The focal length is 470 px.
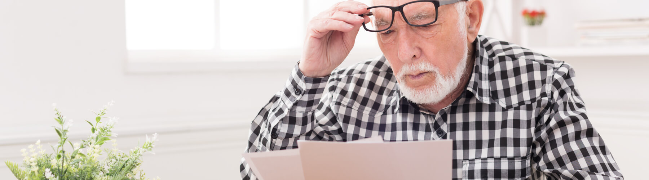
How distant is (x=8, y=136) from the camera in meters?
1.52

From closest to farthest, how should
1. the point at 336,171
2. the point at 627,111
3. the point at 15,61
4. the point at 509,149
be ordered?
the point at 336,171
the point at 509,149
the point at 15,61
the point at 627,111

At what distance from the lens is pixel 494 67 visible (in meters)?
1.34

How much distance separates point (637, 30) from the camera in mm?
1852

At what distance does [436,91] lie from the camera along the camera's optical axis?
1.24 meters

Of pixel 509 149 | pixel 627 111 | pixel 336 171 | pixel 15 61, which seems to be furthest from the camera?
pixel 627 111

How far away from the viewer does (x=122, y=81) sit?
172 cm

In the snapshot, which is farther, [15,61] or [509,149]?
[15,61]

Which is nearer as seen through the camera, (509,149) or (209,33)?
(509,149)

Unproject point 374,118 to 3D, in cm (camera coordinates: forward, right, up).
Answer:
(142, 15, -9)

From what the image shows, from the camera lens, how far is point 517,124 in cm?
125

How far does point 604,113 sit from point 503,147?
3.91 feet

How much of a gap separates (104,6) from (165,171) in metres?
0.65

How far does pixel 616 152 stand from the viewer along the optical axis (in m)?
2.12

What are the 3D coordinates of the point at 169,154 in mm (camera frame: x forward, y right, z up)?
(1834, -601, -249)

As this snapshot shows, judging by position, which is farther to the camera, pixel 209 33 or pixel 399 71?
pixel 209 33

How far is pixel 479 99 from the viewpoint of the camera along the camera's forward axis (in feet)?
4.18

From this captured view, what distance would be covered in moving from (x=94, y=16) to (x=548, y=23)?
2.02 metres

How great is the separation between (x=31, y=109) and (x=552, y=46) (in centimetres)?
221

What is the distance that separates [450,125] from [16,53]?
136 centimetres

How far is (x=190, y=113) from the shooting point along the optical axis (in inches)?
74.4

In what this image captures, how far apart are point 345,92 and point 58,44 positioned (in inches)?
38.2

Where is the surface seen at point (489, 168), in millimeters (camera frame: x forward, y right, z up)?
(1237, 432, -205)
